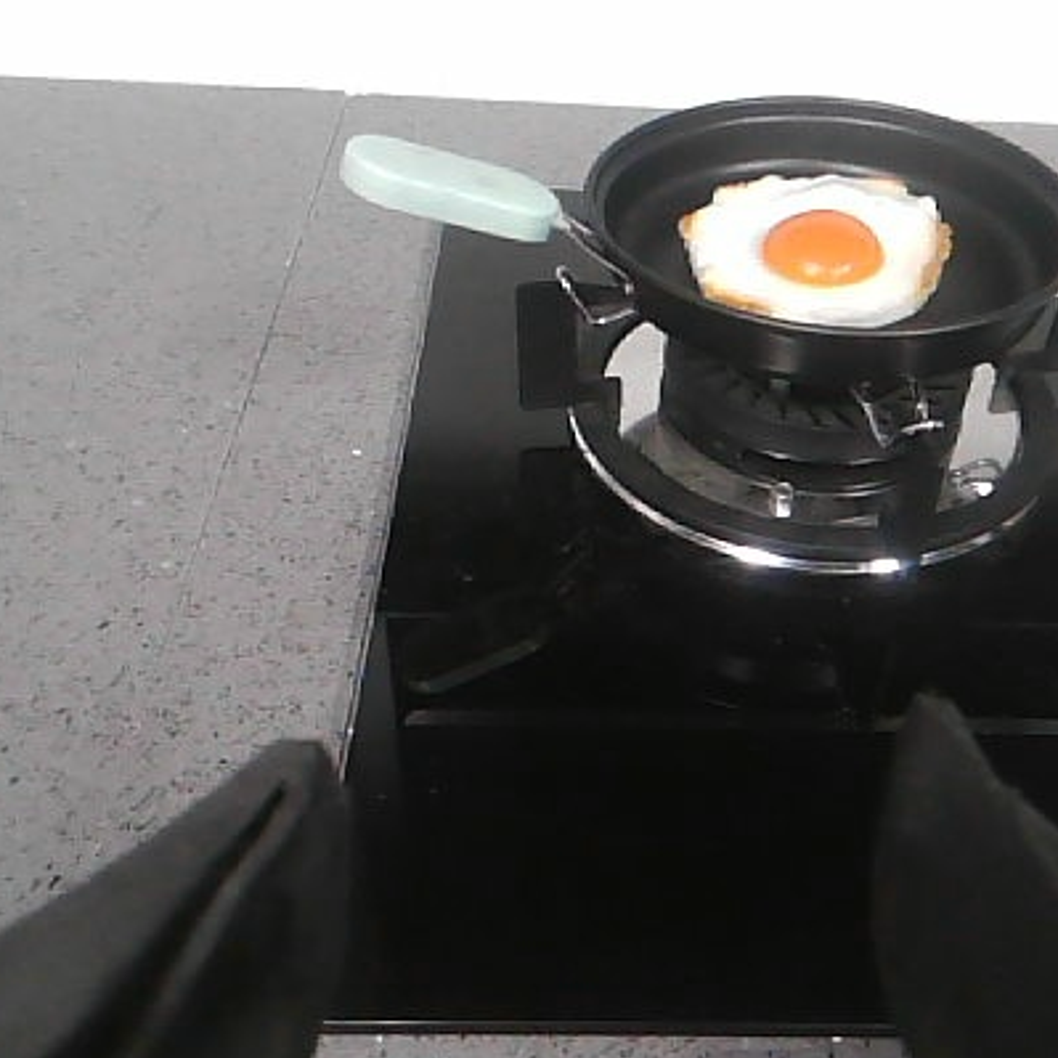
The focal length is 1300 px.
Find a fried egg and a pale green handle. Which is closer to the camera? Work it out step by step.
Fried egg: pixel (804, 250), depth: about 42.9 cm
Pale green handle: pixel (449, 189), depth: about 37.8 cm
Compare the depths: 37.8 < 42.9
Closer to the camera: pale green handle
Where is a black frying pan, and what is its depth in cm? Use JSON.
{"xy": [1016, 216], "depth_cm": 45.7}
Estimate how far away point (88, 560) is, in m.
0.419
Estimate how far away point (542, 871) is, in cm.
33.8
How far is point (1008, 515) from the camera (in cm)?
44.1
